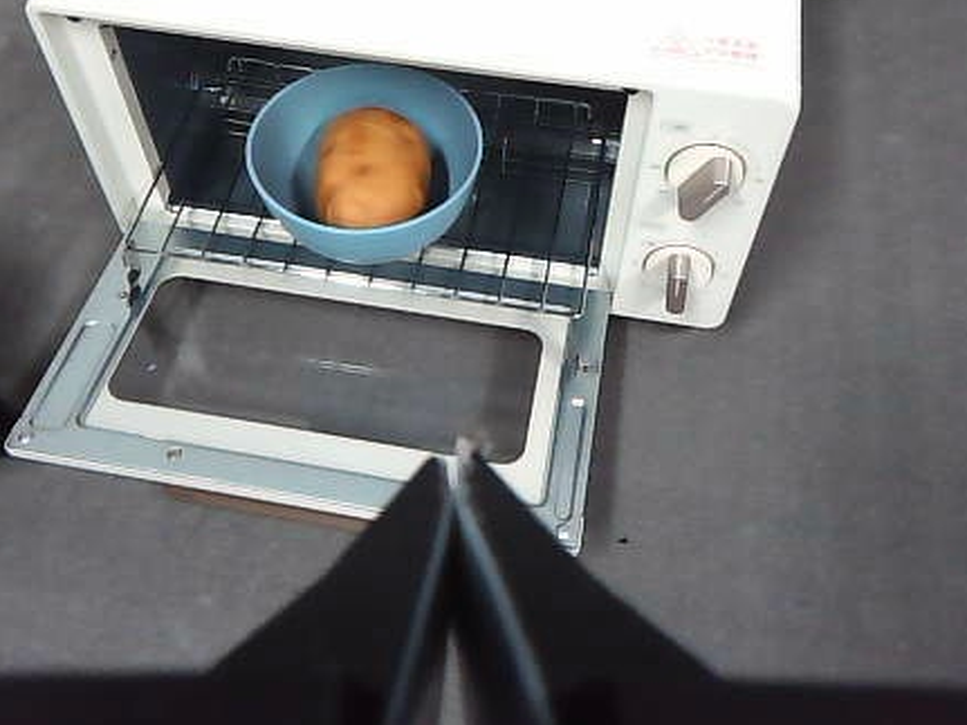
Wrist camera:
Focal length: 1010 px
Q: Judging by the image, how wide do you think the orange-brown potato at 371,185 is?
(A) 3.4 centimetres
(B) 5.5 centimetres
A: B
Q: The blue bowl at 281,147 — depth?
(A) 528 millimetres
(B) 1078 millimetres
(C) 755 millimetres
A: A
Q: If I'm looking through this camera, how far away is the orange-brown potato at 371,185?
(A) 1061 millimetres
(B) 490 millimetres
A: B
